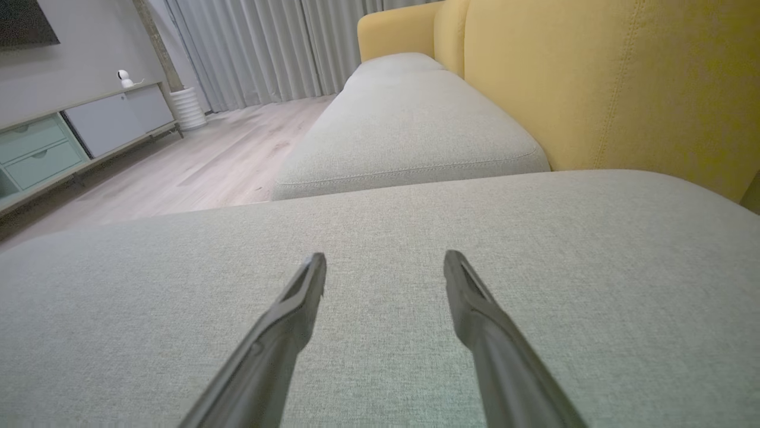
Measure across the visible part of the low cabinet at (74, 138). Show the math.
Actual span ≈ 36.7 cm
Opposite edges: (60, 108), (88, 167)
Span in the image = √((88 - 60)² + (167 - 108)²) = 65 px
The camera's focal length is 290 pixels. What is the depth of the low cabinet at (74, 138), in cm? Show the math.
Distance = focal length · actual span / span in the image = 290 · 36.7 / 65 = 163.7 cm
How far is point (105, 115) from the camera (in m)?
1.923
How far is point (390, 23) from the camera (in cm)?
229.7
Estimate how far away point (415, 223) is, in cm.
29.8
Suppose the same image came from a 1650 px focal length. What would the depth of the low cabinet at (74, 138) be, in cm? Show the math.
Distance = focal length · actual span / span in the image = 1650 · 36.7 / 65 = 931.6 cm
